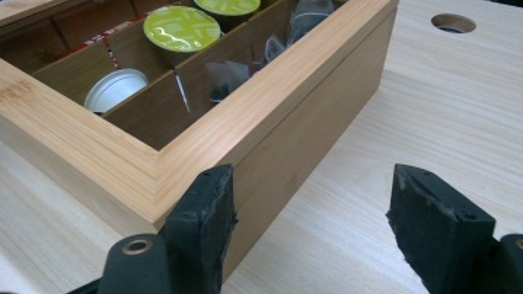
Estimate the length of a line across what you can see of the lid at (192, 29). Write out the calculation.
Actual size ≈ 5.2 cm
Endpoints: (144, 29), (219, 29)
Apparent size = 219 - 144 = 75 px
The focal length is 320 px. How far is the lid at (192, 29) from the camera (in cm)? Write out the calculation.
Distance = focal length * actual size / apparent size = 320 * 5.2 / 75 = 22.2 cm
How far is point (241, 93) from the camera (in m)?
0.15
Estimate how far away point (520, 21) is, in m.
0.37
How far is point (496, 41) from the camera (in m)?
0.34
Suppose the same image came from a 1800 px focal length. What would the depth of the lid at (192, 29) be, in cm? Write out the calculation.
Distance = focal length * actual size / apparent size = 1800 * 5.2 / 75 = 124.8 cm
